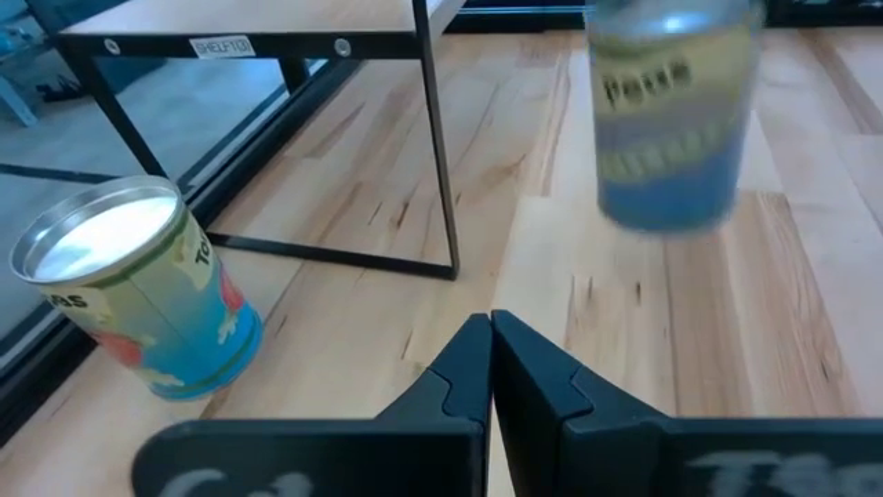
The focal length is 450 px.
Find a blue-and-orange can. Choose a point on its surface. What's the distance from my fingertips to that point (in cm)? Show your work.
Where the fingertips would meet: pixel (487, 331), depth ~ 11.0 cm
Blue-and-orange can: pixel (131, 298), depth ~ 18.2 cm
Forward = object depth - fingertip depth = 18.2 - 11.0 = 7.2 cm
Right of the fingertips ~ -13.9 cm
Down from the fingertips ~ 0.0 cm
Total distance = sqrt(forward**2 + right**2 + down**2) = sqrt(7.2**2 + (-13.9)**2 + 0.0**2) = 15.7 cm
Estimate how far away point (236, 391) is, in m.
0.238
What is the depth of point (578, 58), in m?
0.472
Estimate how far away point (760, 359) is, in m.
0.219
